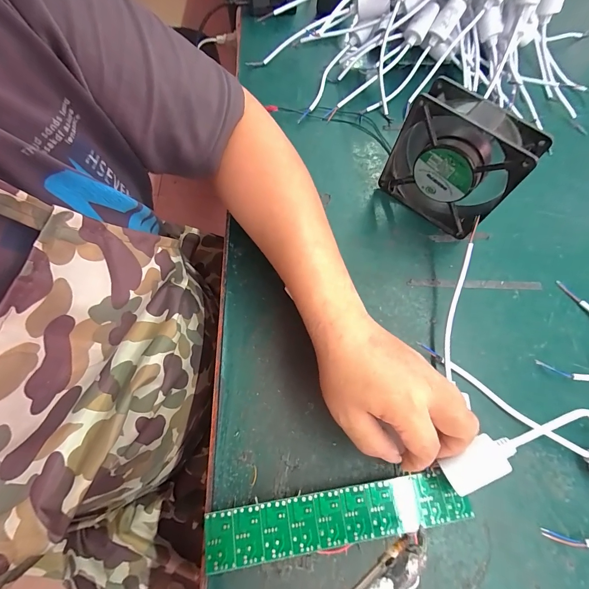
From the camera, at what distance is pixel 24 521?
220mm

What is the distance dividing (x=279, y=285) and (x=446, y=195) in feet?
0.660

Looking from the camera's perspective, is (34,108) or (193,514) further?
(193,514)

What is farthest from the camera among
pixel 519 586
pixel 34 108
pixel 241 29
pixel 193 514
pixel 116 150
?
pixel 241 29

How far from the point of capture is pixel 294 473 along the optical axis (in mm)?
275

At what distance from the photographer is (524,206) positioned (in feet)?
1.339

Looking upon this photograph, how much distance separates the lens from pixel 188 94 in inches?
9.08

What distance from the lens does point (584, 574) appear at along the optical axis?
0.260 m

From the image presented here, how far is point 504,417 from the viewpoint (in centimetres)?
29.8

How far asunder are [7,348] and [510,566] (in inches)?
15.08

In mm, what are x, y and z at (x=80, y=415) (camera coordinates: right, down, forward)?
(-168, 94, 251)

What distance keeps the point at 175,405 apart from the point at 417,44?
571mm

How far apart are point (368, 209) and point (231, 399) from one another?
265mm

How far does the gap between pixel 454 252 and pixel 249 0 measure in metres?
0.544

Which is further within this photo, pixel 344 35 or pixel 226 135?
pixel 344 35

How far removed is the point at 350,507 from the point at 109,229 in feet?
0.899

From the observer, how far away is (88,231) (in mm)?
206

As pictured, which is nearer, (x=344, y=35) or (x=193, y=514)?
(x=193, y=514)

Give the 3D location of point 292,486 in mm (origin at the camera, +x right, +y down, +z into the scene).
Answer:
(-2, 159, 271)

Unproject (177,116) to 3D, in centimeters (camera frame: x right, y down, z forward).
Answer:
(-8.7, -13.2, 23.7)

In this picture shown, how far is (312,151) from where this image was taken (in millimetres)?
423

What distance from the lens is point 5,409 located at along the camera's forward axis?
181 millimetres

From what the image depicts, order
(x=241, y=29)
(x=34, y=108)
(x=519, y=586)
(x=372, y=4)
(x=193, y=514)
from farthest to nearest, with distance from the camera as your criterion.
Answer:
(x=241, y=29)
(x=372, y=4)
(x=193, y=514)
(x=519, y=586)
(x=34, y=108)
